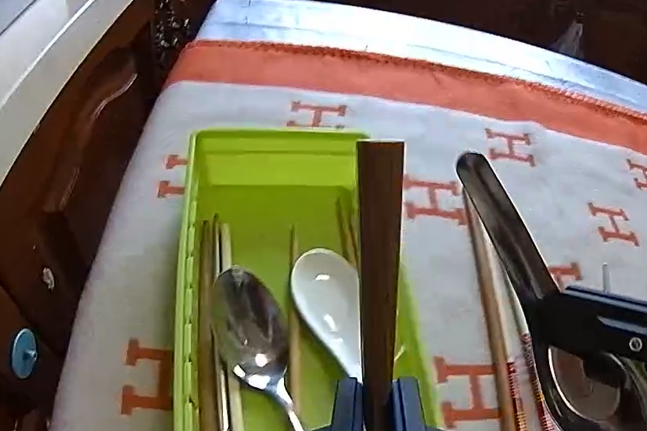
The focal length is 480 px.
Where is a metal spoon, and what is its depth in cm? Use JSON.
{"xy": [249, 322], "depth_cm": 24.1}
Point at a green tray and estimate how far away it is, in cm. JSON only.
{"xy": [267, 181], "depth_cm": 32.2}
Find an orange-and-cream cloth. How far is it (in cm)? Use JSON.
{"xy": [614, 184], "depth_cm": 42.3}
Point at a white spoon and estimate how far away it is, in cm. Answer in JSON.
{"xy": [323, 280], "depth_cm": 27.8}
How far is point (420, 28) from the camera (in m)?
0.53
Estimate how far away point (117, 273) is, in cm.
26.6
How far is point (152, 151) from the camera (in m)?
0.33
